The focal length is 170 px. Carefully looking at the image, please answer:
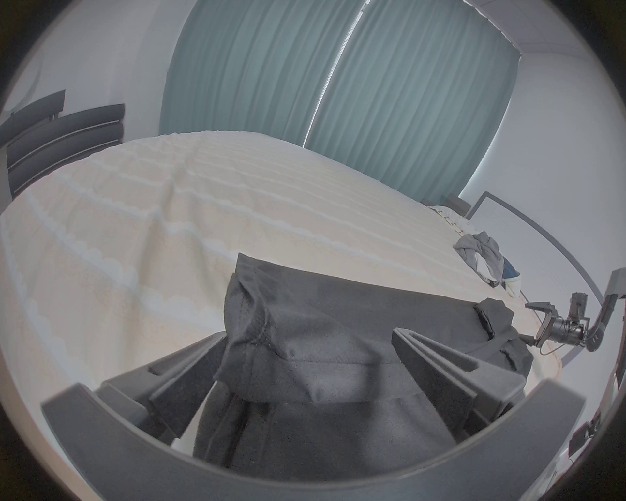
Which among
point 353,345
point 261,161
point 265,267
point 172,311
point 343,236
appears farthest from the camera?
point 261,161

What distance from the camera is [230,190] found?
0.790 feet

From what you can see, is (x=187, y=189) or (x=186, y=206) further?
(x=187, y=189)

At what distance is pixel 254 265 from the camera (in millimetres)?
151

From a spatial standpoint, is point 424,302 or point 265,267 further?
point 424,302

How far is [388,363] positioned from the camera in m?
0.118

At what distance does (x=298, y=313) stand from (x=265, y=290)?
0.031 meters

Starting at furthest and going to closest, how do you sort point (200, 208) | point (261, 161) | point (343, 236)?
1. point (261, 161)
2. point (343, 236)
3. point (200, 208)

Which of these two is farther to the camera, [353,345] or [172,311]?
[353,345]

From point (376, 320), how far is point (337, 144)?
155.6cm

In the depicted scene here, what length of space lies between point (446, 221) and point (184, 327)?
1559 millimetres

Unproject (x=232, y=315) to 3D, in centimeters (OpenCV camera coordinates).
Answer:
(-5.5, 4.5, 10.7)

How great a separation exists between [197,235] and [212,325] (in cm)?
9.4

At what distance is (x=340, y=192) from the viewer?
17.77 inches

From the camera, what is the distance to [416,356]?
0.065m

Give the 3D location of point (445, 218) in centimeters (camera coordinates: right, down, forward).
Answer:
(106.8, -25.7, 112.0)

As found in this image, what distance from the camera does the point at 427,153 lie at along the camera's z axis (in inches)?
50.02

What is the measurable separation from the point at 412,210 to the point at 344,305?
815 millimetres

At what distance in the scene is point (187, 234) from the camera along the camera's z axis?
0.467 ft

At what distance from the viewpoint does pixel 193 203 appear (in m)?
0.180

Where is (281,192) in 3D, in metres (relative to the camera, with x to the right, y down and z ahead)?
(-0.056, -0.110, 0.306)

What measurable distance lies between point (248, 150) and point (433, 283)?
63.7 cm

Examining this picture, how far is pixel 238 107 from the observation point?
115.6cm
